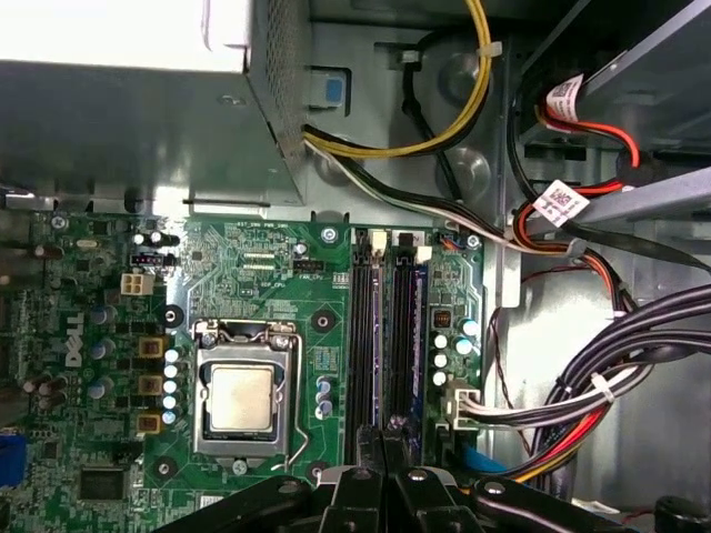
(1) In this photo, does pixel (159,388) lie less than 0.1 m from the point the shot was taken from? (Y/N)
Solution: N
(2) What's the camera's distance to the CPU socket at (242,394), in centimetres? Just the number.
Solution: 21.2
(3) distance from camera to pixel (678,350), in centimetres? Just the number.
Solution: 16.0
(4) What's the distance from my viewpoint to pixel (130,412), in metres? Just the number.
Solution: 0.216
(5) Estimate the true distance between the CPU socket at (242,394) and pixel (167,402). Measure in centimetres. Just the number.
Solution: 3.6
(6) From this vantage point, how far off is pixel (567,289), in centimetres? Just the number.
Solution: 24.2
